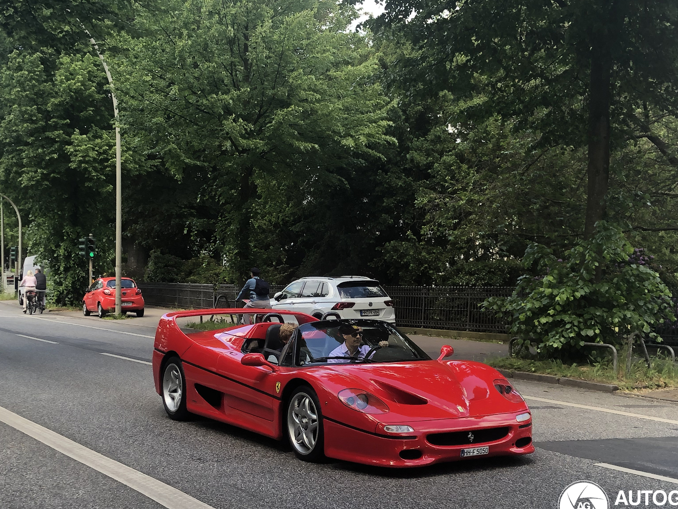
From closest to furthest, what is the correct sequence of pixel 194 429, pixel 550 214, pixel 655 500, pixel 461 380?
pixel 655 500 < pixel 461 380 < pixel 194 429 < pixel 550 214

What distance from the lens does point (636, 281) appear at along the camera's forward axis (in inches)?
488

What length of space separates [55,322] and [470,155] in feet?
51.6

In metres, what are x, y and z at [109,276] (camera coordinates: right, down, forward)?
(-10.90, 1.06, 35.63)

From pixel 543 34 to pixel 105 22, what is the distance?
1103 centimetres

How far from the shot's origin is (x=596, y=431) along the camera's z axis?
301 inches

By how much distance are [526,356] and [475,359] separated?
1440 millimetres

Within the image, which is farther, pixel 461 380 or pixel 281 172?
pixel 281 172

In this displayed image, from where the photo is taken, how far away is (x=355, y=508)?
4.75 m

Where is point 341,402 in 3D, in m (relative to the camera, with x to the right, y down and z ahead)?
(0.02, 1.12, 5.65)

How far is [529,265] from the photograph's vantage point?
44.1ft

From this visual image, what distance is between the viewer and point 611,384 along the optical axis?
433 inches

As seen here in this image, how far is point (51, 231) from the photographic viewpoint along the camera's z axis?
38376 mm

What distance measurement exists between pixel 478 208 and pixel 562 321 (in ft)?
28.4

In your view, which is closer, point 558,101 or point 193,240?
point 558,101

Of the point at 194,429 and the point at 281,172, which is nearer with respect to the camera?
the point at 194,429

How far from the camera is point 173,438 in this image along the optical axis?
7.11 m

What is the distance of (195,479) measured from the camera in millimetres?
5533

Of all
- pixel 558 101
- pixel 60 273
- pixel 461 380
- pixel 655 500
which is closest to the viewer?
pixel 655 500

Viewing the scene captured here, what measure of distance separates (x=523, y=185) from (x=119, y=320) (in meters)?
16.5

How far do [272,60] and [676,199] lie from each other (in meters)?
11.7

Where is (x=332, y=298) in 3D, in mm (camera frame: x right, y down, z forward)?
(-160, 1121, 19152)

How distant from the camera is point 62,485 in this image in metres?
5.37
